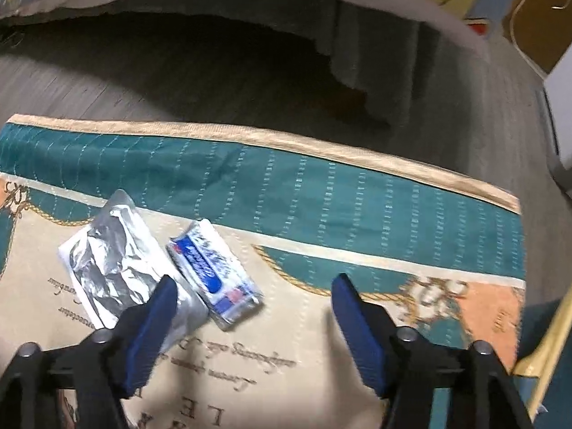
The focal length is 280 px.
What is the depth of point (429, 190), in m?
0.16
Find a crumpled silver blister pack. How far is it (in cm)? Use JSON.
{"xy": [113, 259], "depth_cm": 15.0}
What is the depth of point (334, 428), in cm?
11.8
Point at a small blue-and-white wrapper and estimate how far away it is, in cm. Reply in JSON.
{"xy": [215, 273], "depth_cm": 14.1}
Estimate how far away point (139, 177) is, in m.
0.17
